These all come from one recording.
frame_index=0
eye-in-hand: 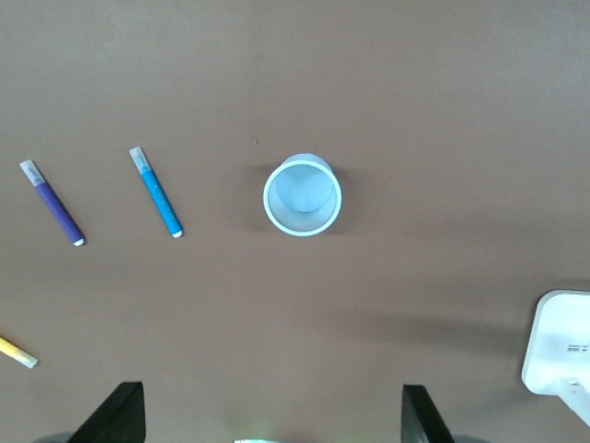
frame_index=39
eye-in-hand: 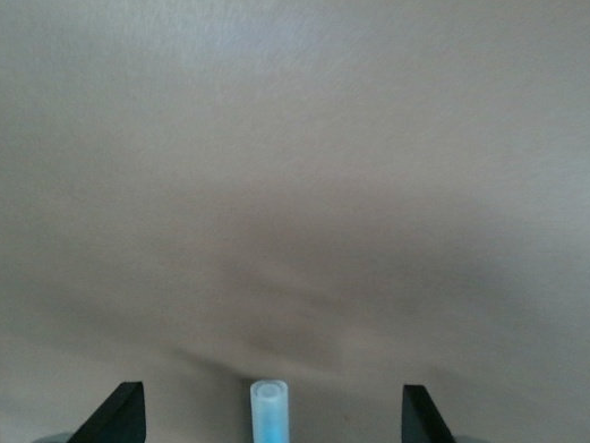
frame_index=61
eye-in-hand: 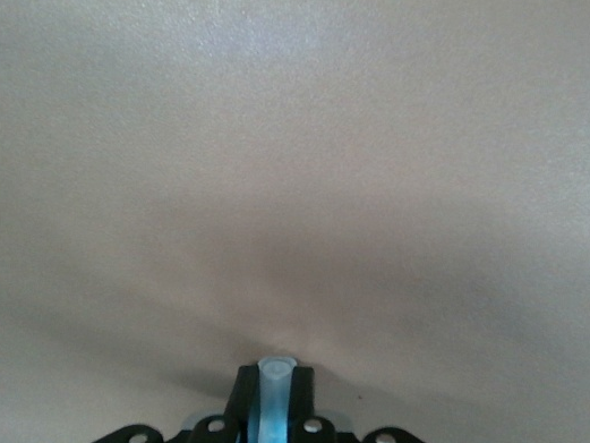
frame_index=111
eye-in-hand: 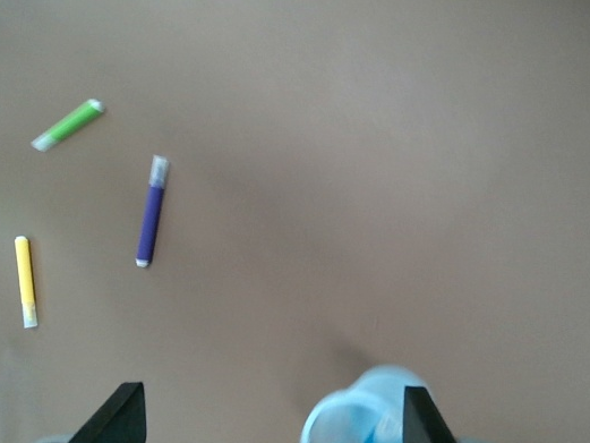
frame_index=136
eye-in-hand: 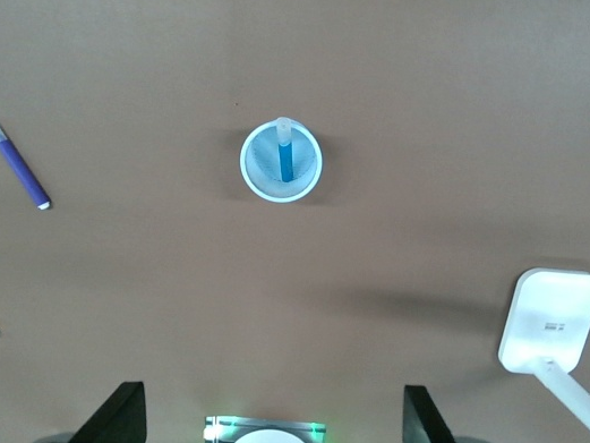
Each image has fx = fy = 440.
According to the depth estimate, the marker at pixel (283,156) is 53.6 cm from the camera.
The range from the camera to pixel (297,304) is 64.0 cm.
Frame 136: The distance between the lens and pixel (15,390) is 69.4 cm.
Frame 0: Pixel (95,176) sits 61.4 cm from the camera.
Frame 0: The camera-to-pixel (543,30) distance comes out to 53.2 cm.
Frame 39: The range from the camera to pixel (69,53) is 16.1 cm.
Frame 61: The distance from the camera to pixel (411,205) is 14.9 cm.
